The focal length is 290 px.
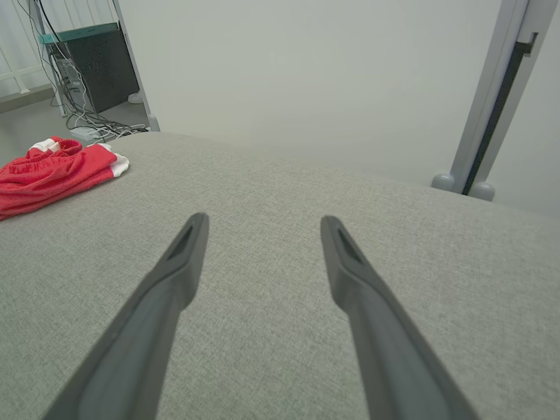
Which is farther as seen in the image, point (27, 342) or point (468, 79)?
point (468, 79)

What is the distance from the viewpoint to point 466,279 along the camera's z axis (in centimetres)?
22.1

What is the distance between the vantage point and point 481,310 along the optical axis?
0.654 feet

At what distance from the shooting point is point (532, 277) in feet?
0.733

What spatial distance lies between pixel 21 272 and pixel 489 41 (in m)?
0.688

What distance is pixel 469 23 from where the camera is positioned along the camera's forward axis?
44.3cm

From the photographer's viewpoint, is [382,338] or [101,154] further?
[101,154]

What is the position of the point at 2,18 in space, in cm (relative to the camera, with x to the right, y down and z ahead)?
(-215.8, -149.4, 197.6)

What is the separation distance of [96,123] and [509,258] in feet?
7.243

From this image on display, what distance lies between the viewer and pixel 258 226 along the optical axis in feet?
0.926

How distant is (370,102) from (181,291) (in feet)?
1.987

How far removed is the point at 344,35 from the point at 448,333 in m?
0.555

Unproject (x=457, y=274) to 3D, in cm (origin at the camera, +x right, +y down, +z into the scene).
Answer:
(13.9, 5.0, 22.6)

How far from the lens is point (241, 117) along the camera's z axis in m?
0.802

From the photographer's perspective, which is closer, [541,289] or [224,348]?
[224,348]

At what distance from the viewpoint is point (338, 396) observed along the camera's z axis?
16.1 cm

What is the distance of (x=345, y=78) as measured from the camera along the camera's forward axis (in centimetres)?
59.2

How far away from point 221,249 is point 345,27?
51.2cm

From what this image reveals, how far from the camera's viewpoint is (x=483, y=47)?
450 mm

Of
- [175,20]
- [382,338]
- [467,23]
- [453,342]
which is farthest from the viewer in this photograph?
[175,20]

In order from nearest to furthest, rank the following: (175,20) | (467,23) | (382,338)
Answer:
(382,338) → (467,23) → (175,20)

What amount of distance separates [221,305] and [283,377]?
6.8 centimetres

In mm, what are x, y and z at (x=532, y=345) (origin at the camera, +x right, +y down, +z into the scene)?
(158, 85, 178)
